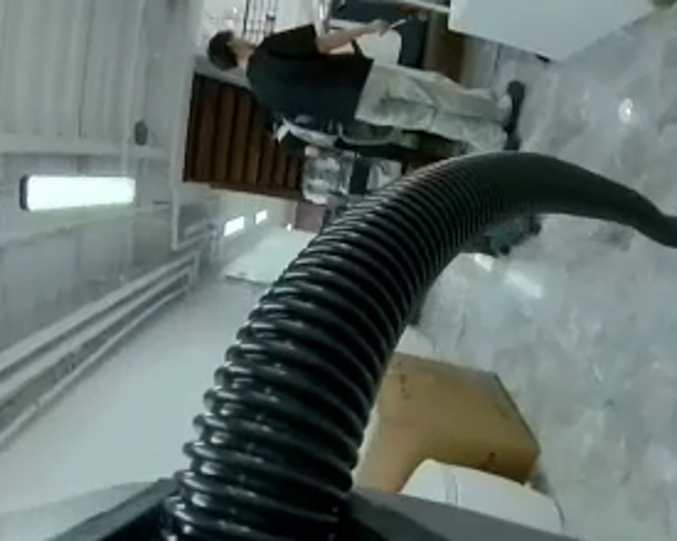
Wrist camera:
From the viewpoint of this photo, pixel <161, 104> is 3.37m away.
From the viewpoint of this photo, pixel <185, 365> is 2.79m away.
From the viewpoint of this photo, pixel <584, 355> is 1.22m away.
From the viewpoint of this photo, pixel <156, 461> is 1.77m away.
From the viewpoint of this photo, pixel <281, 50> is 1.83m away.
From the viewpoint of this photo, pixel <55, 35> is 1.79m away.
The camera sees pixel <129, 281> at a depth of 2.98m.
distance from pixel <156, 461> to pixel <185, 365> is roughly 1.09m
